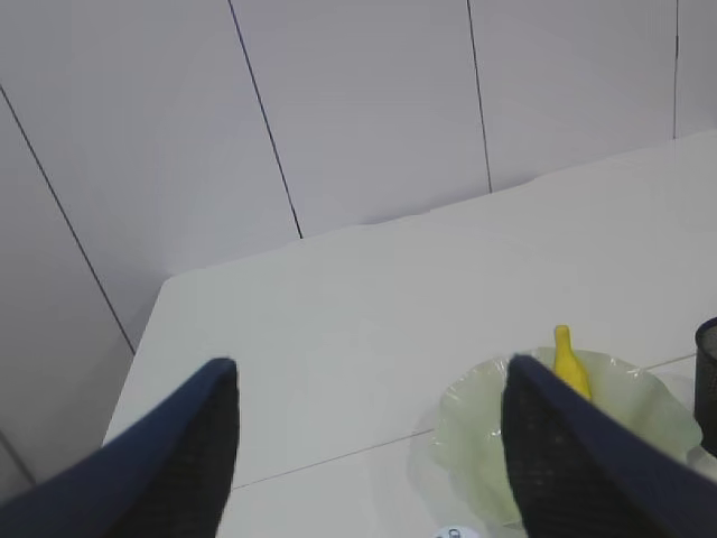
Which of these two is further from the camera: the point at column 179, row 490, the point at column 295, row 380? the point at column 295, row 380
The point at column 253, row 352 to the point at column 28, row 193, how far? approximately 528 mm
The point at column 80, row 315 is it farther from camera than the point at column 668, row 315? yes
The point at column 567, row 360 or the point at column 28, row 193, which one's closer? the point at column 567, row 360
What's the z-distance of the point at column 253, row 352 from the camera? approximately 780 mm
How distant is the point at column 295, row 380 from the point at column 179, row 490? approximately 633 mm
